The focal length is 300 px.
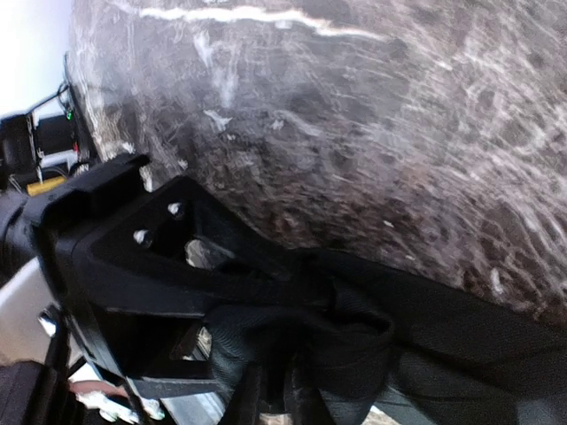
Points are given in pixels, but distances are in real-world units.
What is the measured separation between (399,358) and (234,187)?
95mm

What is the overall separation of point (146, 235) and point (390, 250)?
0.078m

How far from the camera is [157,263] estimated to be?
0.282 ft

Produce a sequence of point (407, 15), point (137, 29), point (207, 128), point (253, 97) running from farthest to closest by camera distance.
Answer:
point (137, 29), point (207, 128), point (253, 97), point (407, 15)

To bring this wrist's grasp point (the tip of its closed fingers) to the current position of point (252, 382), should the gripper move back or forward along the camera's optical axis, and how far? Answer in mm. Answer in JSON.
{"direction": "back", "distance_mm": 20}

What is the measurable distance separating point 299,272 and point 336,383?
40mm

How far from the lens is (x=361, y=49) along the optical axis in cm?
7.3

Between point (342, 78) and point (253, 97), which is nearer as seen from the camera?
point (342, 78)

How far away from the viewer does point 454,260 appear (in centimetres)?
7.0

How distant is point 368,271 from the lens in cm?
9.1

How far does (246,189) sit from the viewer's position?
127 mm

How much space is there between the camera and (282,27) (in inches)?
3.49

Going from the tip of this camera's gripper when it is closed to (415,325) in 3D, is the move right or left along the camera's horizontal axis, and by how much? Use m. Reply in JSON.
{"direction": "right", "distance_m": 0.042}

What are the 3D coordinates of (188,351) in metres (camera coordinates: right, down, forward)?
(-0.041, 0.065, 0.130)

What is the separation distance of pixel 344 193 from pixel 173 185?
68 millimetres

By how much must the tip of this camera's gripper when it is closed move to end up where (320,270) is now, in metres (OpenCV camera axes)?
(0.015, -0.032, 0.010)

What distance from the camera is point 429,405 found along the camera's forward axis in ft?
0.248

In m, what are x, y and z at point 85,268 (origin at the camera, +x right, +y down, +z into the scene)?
(-0.057, 0.017, 0.078)

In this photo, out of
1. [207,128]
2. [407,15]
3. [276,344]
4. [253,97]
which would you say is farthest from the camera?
[207,128]

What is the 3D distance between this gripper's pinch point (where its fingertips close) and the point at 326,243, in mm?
46

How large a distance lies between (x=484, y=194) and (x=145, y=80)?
7.68 inches

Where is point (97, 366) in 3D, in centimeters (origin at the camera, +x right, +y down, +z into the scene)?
(-7.9, 6.8, 10.7)

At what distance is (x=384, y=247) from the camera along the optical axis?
0.282ft

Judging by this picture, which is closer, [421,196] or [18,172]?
[421,196]

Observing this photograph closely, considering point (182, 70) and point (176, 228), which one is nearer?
point (176, 228)

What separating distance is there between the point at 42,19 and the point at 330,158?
0.599 m

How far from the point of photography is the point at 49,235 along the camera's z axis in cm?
8.1
